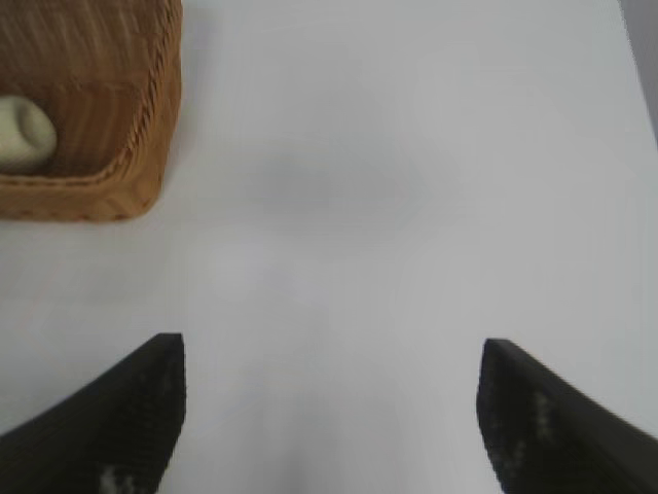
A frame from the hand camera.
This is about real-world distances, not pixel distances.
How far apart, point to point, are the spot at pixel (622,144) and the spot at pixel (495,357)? Looks like 0.376 metres.
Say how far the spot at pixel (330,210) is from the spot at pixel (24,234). That's roughly 0.224 metres.
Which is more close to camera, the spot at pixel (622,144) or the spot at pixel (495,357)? The spot at pixel (495,357) is closest.
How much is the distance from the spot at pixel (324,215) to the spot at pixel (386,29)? About 0.206 metres apart.
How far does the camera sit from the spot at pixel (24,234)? The depth is 0.389 metres.
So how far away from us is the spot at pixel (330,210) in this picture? About 0.393 metres from the camera.
